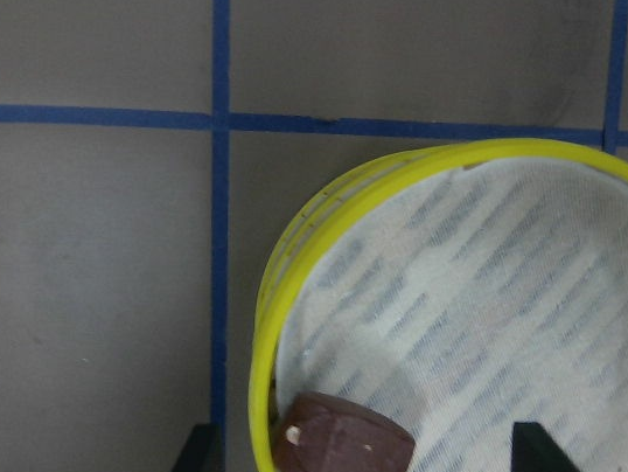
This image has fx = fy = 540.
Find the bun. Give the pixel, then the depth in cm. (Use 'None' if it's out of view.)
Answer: (341, 448), 22.1 cm
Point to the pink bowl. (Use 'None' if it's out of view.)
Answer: None
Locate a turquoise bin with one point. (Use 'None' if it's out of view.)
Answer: None
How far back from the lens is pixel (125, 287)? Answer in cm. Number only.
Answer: 33.3
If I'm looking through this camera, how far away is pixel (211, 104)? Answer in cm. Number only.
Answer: 32.2
